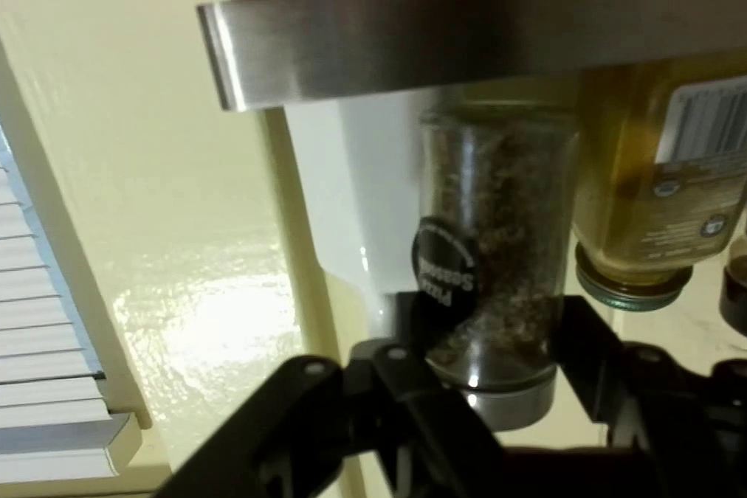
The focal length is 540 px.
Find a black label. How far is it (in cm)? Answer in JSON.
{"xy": [441, 251], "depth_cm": 13.9}
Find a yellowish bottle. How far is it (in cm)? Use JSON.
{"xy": [677, 115], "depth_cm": 14.8}
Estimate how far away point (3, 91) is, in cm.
30.1
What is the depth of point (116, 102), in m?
0.197
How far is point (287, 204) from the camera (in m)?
0.213
